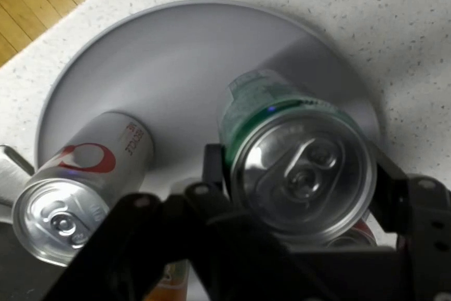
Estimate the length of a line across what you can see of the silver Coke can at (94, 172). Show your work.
Real size ≈ 10.9 cm
Endpoints: (24, 247), (141, 124)
Size in pixels = √((141 - 24)² + (247 - 124)²) = 170 px
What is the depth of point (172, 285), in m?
0.25
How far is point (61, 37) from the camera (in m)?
0.27
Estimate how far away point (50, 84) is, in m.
0.28
